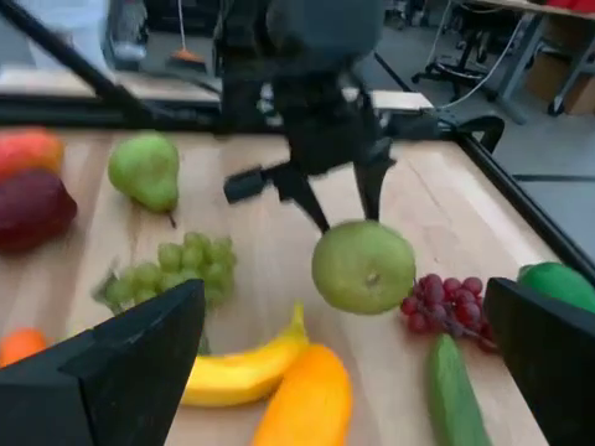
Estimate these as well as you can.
Approaching the dark red fruit seen at (472, 284) to sweep it apart from the pear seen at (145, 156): come at it from the right or left, in camera terms? Answer in JSON.
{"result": "left"}
In a swap of the dark red fruit seen at (472, 284) and the pear, is the pear's trip across the image toward the left or right? Answer in JSON.
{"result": "right"}
